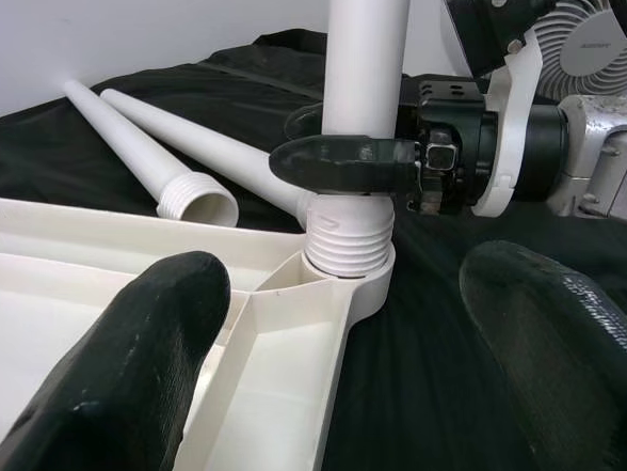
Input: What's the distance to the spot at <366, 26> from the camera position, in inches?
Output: Depth: 7.6 inches.
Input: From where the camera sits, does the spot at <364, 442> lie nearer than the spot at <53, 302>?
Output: Yes
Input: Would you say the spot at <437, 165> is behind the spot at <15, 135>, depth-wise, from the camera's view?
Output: No
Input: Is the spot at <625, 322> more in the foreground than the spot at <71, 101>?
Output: Yes
